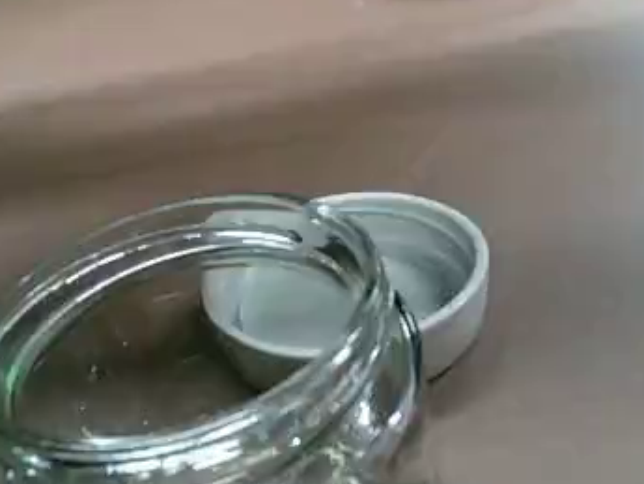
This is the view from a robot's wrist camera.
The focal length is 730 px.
<question>The spot at (234, 361) closer than the spot at (407, 221)? Yes or no?</question>
<answer>yes</answer>
<question>So how far away from us is the spot at (66, 462) in this picture, in centimeters?</question>
<answer>10.9</answer>
<question>How far would I have to move to get from the spot at (407, 221) to the spot at (66, 462) in a straight line, in centimeters?</question>
<answer>14.8</answer>
<question>For this image, determine the depth of the spot at (643, 449). (Unit: centimeters)</question>
<answer>16.9</answer>
<question>Guess how far the spot at (540, 15) is from the lens. (Unit: centimeters)</question>
<answer>47.3</answer>
<question>For this image, determine the depth of the spot at (521, 275). (Unit: centimeters)</question>
<answer>23.4</answer>
